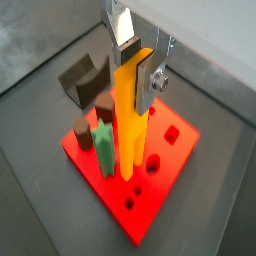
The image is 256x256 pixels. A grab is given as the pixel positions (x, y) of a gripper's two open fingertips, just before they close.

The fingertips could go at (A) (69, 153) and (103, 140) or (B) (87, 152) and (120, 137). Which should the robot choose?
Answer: B

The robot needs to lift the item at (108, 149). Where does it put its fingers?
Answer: [[87, 148], [119, 139]]

